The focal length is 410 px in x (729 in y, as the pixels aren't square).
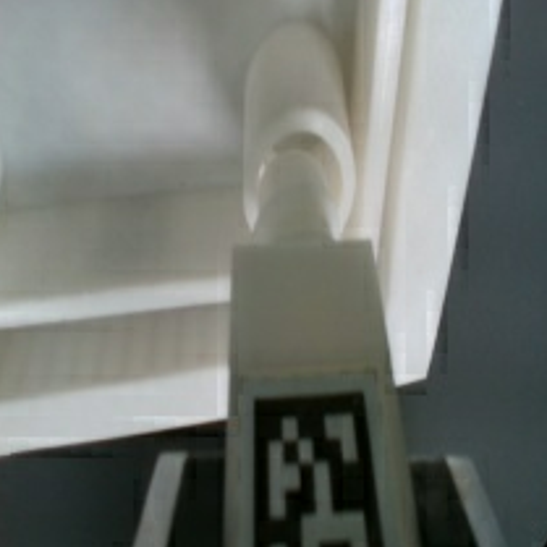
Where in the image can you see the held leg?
[307, 370]

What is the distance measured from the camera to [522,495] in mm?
274

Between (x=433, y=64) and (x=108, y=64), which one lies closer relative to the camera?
(x=433, y=64)

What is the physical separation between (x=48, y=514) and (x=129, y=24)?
0.661ft

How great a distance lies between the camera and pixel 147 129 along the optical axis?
0.14 metres

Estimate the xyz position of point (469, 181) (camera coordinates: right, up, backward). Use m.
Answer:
(0.077, 0.020, -0.160)

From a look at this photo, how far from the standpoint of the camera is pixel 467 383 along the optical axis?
0.22 m

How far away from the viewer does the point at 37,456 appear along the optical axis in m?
0.23

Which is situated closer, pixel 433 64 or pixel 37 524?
pixel 433 64

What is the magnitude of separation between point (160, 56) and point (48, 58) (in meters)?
0.04

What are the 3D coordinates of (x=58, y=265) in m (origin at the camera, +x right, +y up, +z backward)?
(-0.075, 0.002, -0.147)

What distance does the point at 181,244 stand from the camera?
14.8cm

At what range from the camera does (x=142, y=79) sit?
0.14 meters

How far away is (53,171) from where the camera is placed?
149 millimetres

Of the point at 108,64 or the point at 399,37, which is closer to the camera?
the point at 399,37

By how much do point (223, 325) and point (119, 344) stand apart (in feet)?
0.13

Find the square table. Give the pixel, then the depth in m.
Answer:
[132,291], 0.142 m

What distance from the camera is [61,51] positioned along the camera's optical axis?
130mm

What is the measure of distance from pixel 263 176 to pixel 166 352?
67 millimetres
